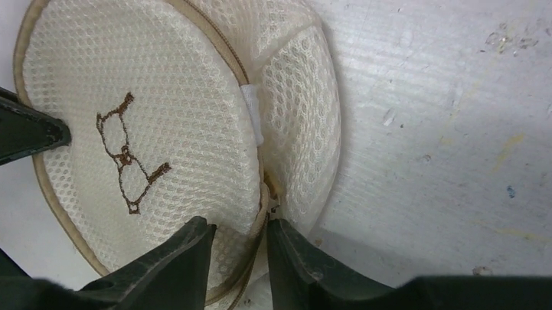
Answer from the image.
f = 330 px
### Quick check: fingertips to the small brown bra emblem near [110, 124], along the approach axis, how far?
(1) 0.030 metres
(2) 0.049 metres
(2) 0.049 metres

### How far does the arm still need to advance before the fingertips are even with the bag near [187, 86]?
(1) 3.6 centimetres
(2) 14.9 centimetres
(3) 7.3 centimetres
(1) 3.6 centimetres

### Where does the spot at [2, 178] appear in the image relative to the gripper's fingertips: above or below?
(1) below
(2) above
(2) above

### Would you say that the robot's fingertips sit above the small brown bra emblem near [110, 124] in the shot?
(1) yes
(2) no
(2) no

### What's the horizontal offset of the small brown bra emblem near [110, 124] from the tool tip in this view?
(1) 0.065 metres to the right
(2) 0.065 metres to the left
(2) 0.065 metres to the left

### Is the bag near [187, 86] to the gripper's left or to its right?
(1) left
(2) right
(1) left

